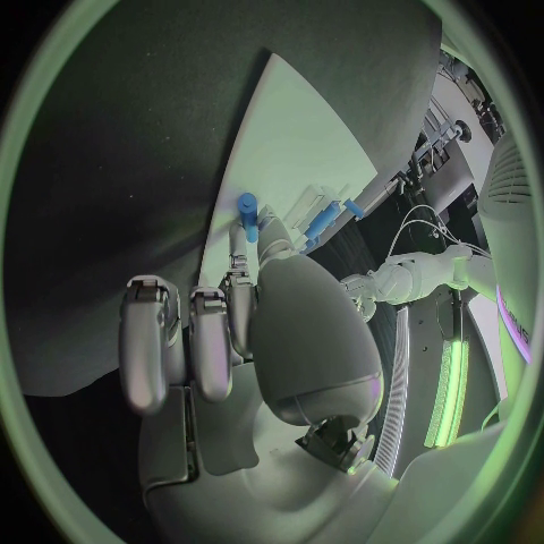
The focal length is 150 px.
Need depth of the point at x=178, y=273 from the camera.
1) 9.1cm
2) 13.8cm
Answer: 2
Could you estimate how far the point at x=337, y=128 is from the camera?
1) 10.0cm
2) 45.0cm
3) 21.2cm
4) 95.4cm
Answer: 1
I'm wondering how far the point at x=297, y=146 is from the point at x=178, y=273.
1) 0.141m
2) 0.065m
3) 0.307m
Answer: 1
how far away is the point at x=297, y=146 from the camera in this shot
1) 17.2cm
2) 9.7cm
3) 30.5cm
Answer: 2
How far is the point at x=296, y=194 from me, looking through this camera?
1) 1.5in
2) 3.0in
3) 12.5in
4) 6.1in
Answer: 4
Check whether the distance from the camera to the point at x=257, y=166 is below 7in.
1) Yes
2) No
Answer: 1
